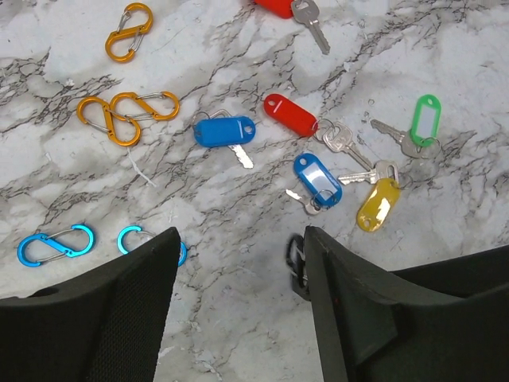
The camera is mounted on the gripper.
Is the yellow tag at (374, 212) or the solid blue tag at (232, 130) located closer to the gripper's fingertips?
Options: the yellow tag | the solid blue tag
the solid blue tag
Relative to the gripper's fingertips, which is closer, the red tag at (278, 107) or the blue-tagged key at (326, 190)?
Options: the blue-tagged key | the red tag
the blue-tagged key
